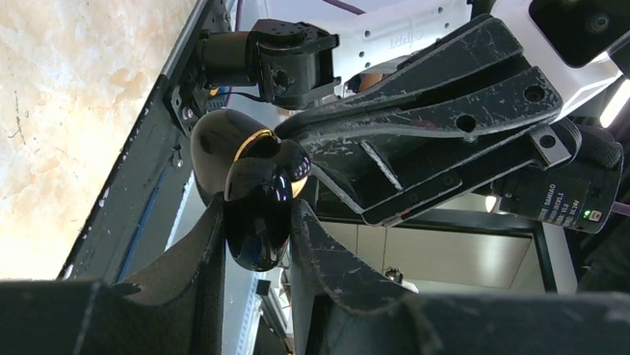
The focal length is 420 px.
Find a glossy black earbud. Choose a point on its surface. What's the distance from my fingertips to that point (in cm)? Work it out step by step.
Where the fingertips would meet: at (260, 209), depth ≈ 14.9 cm
Glossy black earbud: at (251, 165), depth ≈ 13.1 cm
Ahead = object depth − fingertip depth = 13.1 − 14.9 = -1.8 cm
Right of the fingertips ≈ -0.3 cm
Down from the fingertips ≈ -1.6 cm
Total distance = √(ahead² + right² + down²) = √((-1.8)² + (-0.3)² + (-1.6)²) = 2.4 cm
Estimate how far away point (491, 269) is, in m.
4.310
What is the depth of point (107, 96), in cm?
32.9
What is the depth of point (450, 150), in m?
0.192
